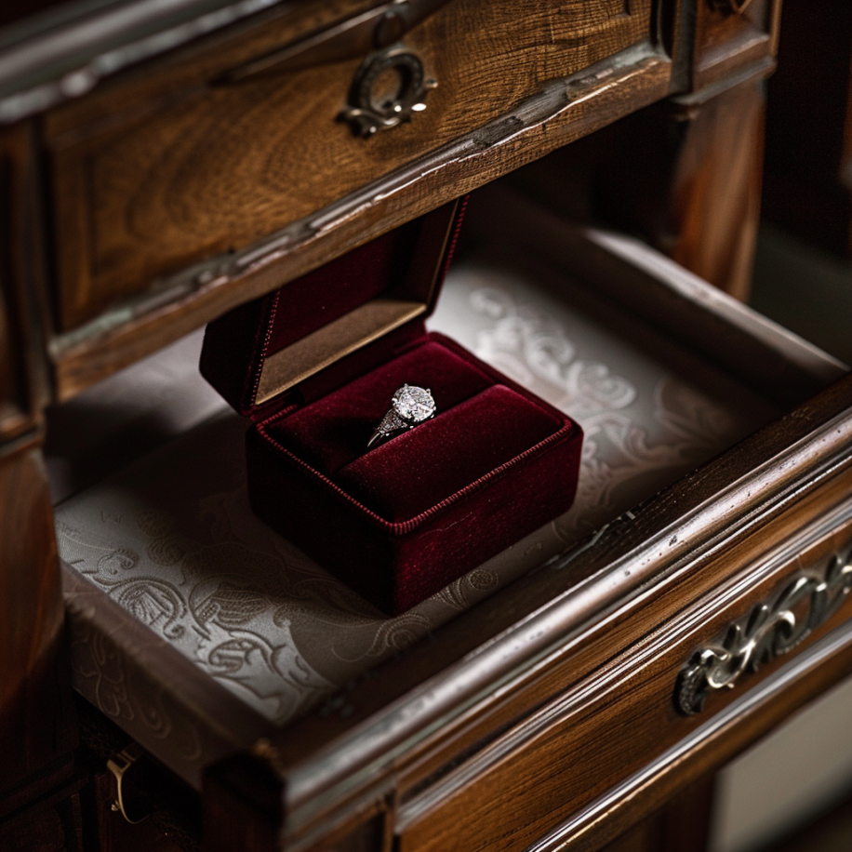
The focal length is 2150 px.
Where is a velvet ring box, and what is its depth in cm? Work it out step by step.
Position in the image: (349, 390)
Opposite edges: (282, 289), (488, 557)
Span in the image = √((488 - 282)² + (557 - 289)²) = 338 px
Real span ≈ 8.1 cm
Distance = focal length × real span / span in the image = 2150 × 8.1 / 338 = 51.5 cm
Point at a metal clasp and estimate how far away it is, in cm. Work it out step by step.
Position in the image: (120, 773)
Opposite edges: (124, 749), (129, 822)
Span in the image = √((129 - 124)² + (822 - 749)²) = 73 px
Real span ≈ 1.6 cm
Distance = focal length × real span / span in the image = 2150 × 1.6 / 73 = 47.1 cm
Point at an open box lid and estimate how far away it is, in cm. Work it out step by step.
Position in the image: (331, 318)
Opposite edges: (216, 389), (459, 223)
Span in the image = √((459 - 216)² + (389 - 223)²) = 294 px
Real span ≈ 7.3 cm
Distance = focal length × real span / span in the image = 2150 × 7.3 / 294 = 53.4 cm
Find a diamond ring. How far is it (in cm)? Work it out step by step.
Position in the image: (404, 413)
Opposite edges: (366, 445), (431, 391)
Span in the image = √((431 - 366)² + (445 - 391)²) = 85 px
Real span ≈ 2.0 cm
Distance = focal length × real span / span in the image = 2150 × 2.0 / 85 = 50.6 cm
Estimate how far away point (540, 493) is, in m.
0.513
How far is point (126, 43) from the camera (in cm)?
39.9
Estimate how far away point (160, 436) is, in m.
0.558
